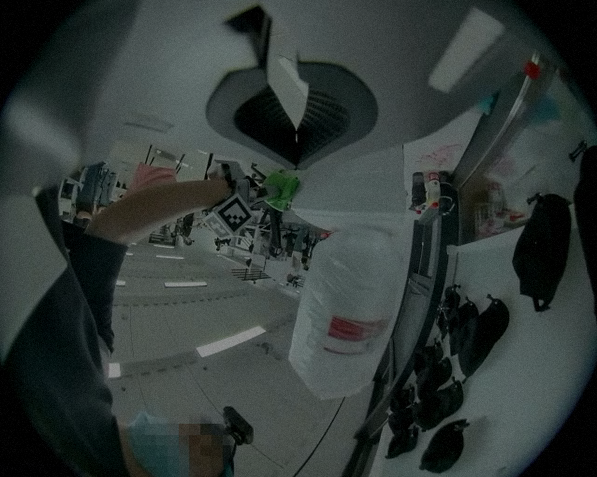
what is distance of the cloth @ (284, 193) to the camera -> 37.8 cm or so.
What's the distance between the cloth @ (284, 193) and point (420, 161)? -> About 74.8 cm, straight-line.
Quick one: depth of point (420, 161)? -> It's about 54.1 cm away.
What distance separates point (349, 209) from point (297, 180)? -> My estimate is 17.5 cm.
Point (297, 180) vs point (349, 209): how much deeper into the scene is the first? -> Just about 9.1 cm.
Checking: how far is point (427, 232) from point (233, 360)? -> Roughly 312.9 cm.
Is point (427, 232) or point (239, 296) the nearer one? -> Point (427, 232), it seems.
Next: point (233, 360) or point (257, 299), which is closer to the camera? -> Should be point (233, 360).
